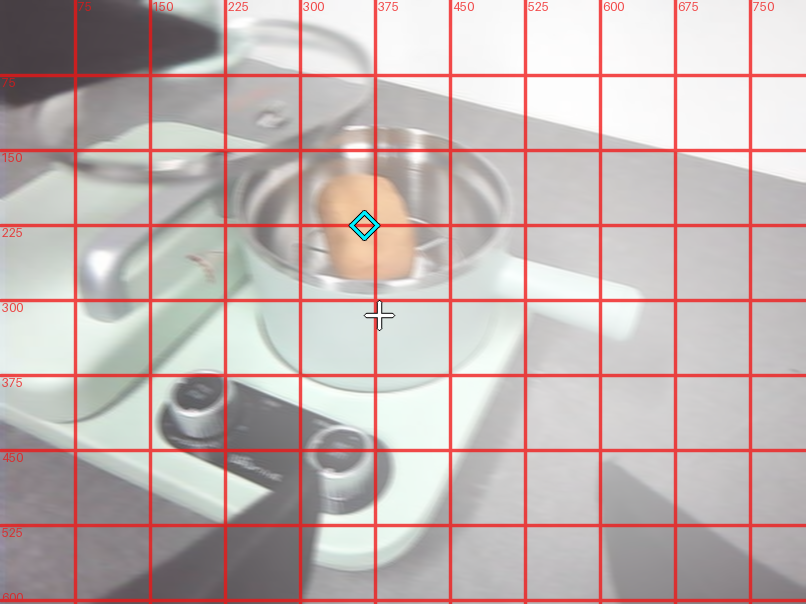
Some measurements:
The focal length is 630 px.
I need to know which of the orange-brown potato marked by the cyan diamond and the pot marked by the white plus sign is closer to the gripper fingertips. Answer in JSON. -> {"estimate": "pot"}
